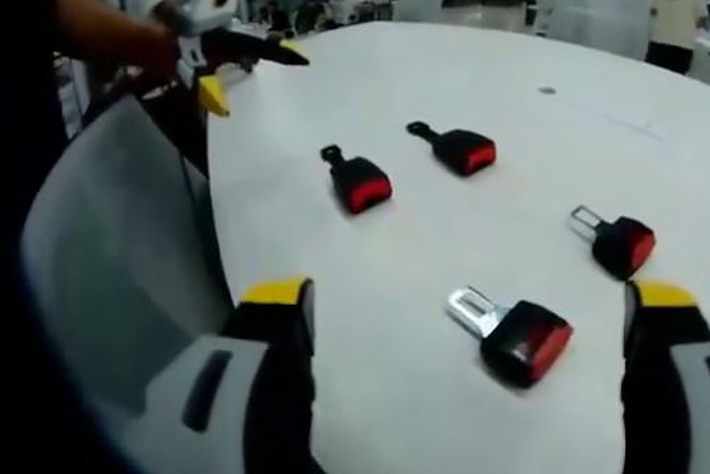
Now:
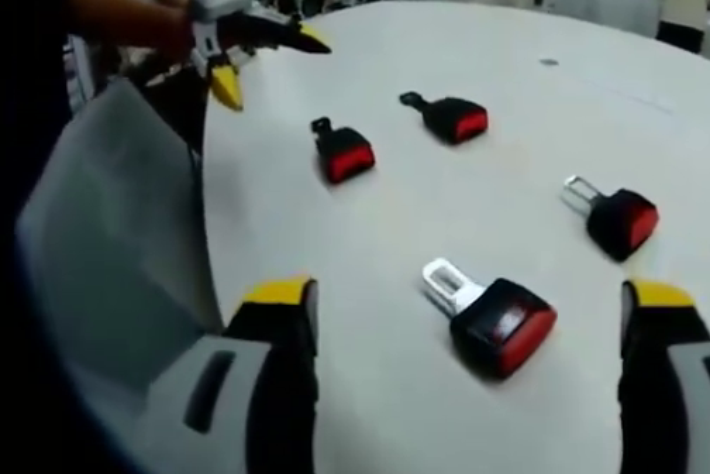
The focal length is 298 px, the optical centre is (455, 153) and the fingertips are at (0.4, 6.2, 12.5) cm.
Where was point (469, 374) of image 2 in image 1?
[498, 386]
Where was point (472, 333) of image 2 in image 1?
[502, 350]
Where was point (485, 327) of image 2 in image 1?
[514, 343]
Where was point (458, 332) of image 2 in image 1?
[488, 350]
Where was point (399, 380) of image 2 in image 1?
[435, 396]
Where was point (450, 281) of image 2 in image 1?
[476, 306]
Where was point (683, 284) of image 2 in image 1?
[685, 285]
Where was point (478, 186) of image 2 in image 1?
[491, 216]
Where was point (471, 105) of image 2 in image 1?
[479, 137]
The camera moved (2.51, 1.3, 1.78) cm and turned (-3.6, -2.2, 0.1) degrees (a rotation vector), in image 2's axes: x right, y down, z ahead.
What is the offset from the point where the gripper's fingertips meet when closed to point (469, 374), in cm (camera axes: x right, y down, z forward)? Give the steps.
Match in image 1: (498, 386)
Lens distortion: too large to triangulate
Estimated depth ≈ 13.7 cm
Right of the camera ≈ 0.8 cm
Down from the camera ≈ 12.7 cm
Offset = (right, down, depth) − fingertips = (0.8, 12.7, 13.7) − (0.4, 6.2, 12.5) = (0.4, 6.5, 1.2) cm
Between the fingers? no
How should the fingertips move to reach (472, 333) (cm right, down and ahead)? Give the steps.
Match in image 1: (502, 350)
Lens distortion: too large to triangulate
Estimated depth ≈ 13.5 cm
Right of the camera ≈ 0.9 cm
Down from the camera ≈ 9.4 cm
Offset = (right, down, depth) − fingertips = (0.9, 9.4, 13.5) − (0.4, 6.2, 12.5) = (0.5, 3.2, 1.0) cm
Between the fingers? no
